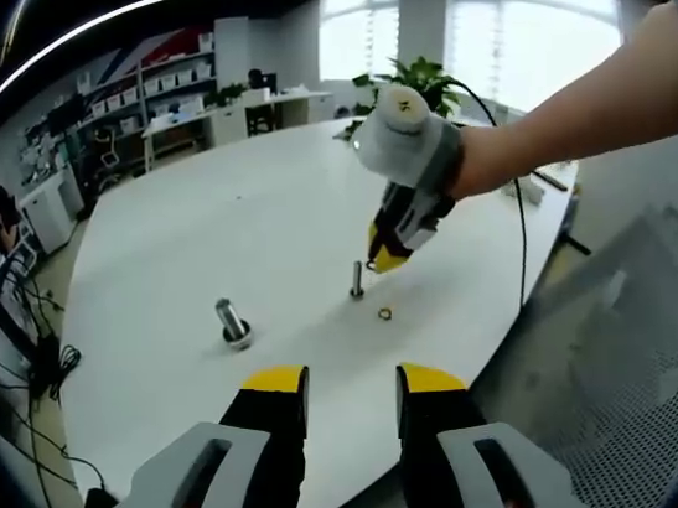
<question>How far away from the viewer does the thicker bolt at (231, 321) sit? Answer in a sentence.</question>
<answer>The scene depth at the thicker bolt at (231, 321) is 264 millimeters.</answer>
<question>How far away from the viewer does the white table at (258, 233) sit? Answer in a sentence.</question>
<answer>The scene depth at the white table at (258, 233) is 473 millimeters.</answer>
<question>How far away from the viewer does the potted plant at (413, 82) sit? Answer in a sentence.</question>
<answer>The scene depth at the potted plant at (413, 82) is 809 millimeters.</answer>
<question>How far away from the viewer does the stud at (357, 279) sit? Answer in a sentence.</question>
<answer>The scene depth at the stud at (357, 279) is 326 millimeters.</answer>
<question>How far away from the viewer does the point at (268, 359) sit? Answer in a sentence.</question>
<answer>The scene depth at the point at (268, 359) is 278 millimeters.</answer>
